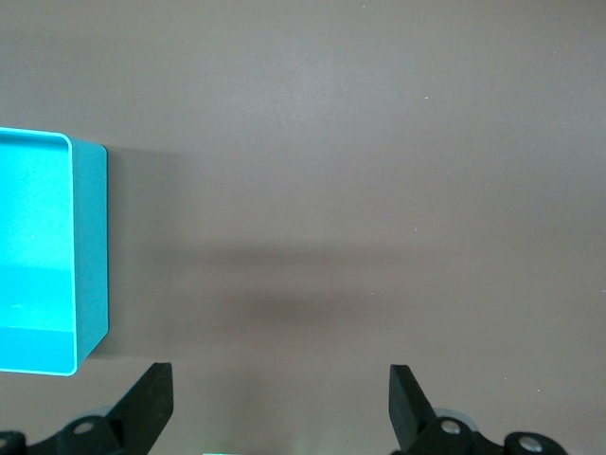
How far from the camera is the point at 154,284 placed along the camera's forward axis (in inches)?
22.73

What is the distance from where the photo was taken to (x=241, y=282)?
1.903ft

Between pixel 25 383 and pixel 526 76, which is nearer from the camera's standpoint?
pixel 526 76

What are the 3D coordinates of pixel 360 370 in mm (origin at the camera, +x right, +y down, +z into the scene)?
(91, 231, 611)

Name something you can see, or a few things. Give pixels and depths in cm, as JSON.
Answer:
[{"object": "teal bin", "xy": [91, 257], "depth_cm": 50.6}]

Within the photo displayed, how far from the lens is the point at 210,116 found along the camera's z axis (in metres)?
0.524

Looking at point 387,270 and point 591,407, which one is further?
point 591,407

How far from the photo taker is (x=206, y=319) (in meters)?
0.592

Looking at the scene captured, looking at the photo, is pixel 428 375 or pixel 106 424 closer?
pixel 106 424

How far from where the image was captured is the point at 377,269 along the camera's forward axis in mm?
577

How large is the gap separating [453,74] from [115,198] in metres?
0.525

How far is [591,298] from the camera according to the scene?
591 mm

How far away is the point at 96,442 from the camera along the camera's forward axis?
0.322 ft

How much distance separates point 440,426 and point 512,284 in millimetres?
562

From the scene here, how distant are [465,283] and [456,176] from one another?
171mm

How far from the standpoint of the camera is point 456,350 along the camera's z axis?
60.5 cm

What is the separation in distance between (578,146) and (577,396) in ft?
1.384

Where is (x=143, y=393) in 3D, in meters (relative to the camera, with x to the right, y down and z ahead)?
(-0.056, 0.056, 0.125)
